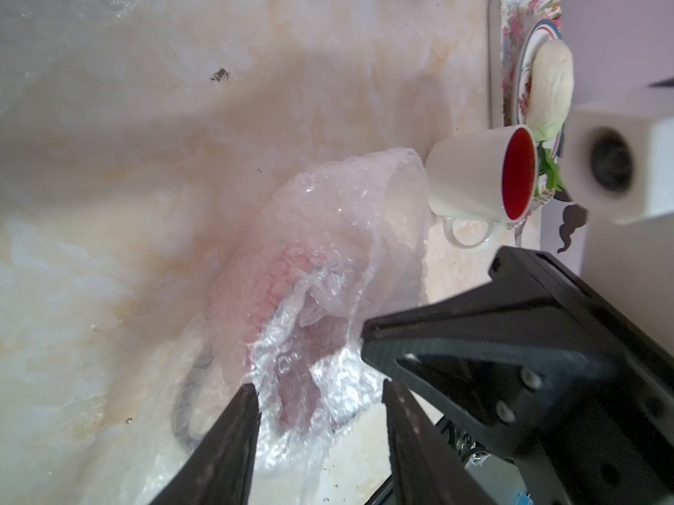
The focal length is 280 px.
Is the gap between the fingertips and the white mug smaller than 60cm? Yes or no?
Yes.
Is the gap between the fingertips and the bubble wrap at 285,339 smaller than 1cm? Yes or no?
No.
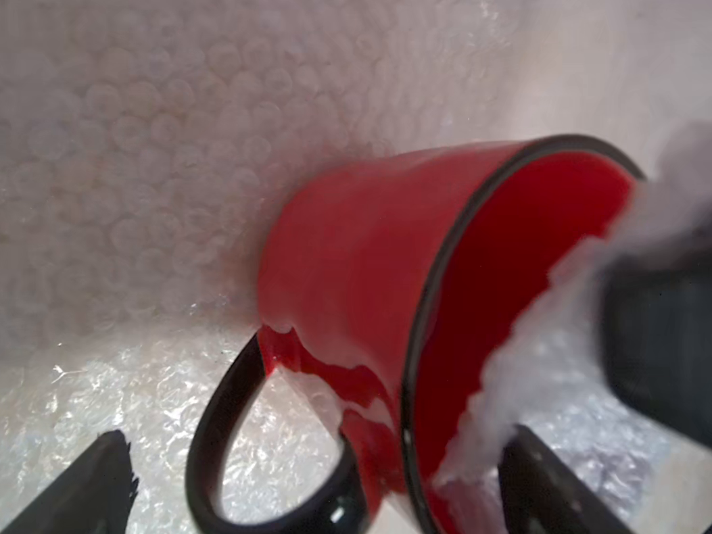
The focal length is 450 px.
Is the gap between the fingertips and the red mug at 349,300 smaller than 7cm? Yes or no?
Yes.
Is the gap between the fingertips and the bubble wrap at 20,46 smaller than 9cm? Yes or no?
No.
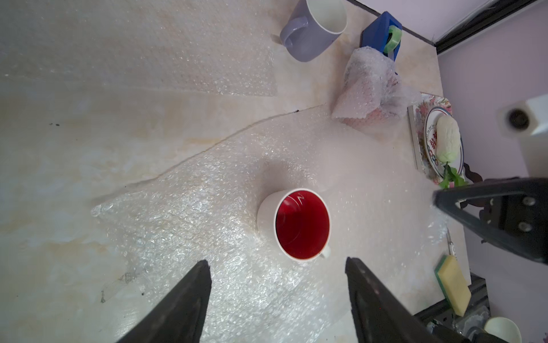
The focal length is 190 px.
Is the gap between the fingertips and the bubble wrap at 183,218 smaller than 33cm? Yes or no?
Yes.
